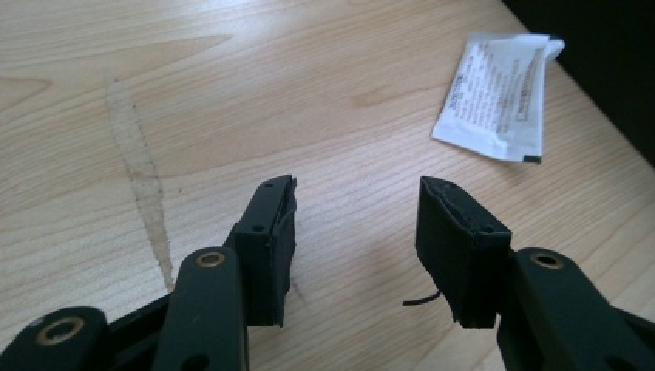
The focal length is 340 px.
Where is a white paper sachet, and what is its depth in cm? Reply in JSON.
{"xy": [490, 121], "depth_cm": 14.7}
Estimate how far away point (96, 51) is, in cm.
13.8
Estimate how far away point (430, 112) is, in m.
0.151
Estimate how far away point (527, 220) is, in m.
0.137
